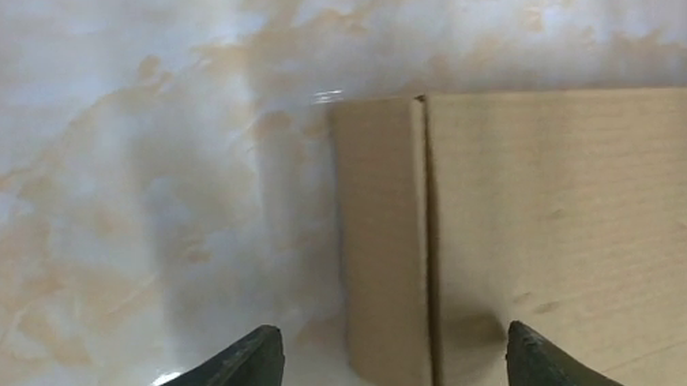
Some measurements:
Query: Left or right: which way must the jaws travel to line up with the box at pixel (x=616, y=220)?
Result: right
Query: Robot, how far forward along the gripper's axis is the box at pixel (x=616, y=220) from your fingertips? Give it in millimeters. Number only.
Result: 37
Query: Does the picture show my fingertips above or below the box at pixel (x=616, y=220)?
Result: below
